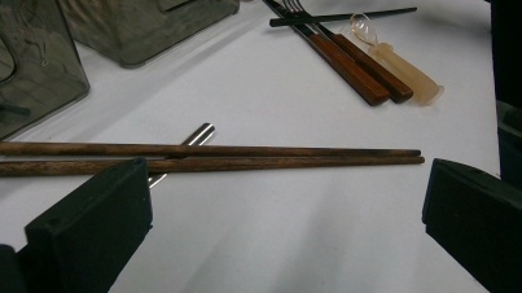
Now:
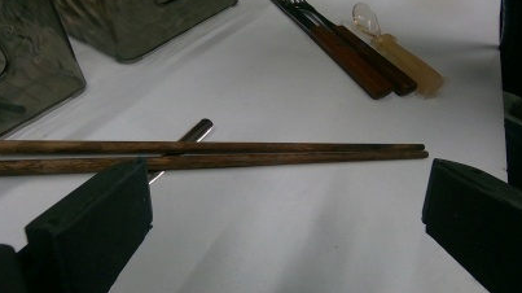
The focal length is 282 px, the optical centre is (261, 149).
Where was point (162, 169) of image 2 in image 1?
[165, 171]
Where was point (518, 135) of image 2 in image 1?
[511, 144]
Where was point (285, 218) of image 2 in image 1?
[285, 220]
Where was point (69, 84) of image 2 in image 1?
[73, 88]
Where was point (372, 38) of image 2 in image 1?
[369, 46]
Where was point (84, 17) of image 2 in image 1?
[89, 23]
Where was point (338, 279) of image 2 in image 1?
[337, 280]
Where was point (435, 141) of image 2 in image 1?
[431, 147]
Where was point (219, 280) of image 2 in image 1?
[221, 281]
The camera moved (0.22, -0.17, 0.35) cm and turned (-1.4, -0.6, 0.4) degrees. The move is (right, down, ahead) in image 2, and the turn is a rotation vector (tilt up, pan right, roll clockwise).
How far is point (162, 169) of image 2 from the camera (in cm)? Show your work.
Same point in image 1: (165, 171)
Lens distortion: small
Corrected for the turn = (165, 171) rotated by (1.4, 0.6, -0.4) degrees = (169, 165)
Disparity in x = 169 − 162 = 7 px, too small to triangulate
Depth ≈ 15.1 cm
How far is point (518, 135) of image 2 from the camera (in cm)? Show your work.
Same point in image 1: (511, 144)
Lens distortion: small
Corrected for the turn = (511, 144) rotated by (1.4, 0.6, -0.4) degrees = (516, 135)
Disparity in x = 516 − 518 = -2 px, too small to triangulate
Depth ≈ 28.9 cm
